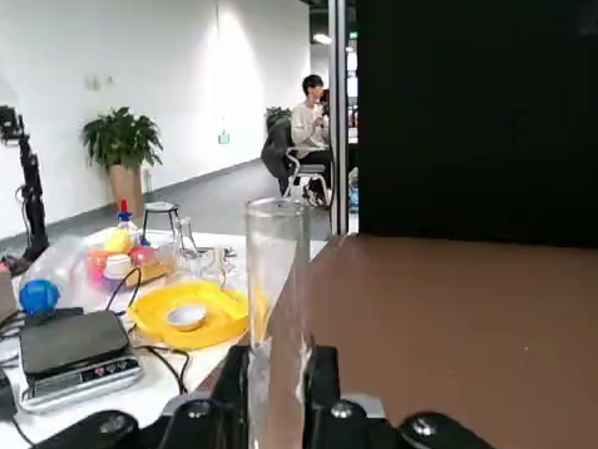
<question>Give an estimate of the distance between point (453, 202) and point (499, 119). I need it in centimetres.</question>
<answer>23.0</answer>
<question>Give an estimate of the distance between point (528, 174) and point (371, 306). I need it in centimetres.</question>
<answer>57.3</answer>
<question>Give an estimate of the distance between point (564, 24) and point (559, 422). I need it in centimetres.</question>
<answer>89.6</answer>
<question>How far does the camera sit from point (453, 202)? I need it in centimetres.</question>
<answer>123.1</answer>
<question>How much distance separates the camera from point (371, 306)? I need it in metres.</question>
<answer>0.878</answer>
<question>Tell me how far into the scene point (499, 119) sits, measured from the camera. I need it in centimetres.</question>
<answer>114.7</answer>
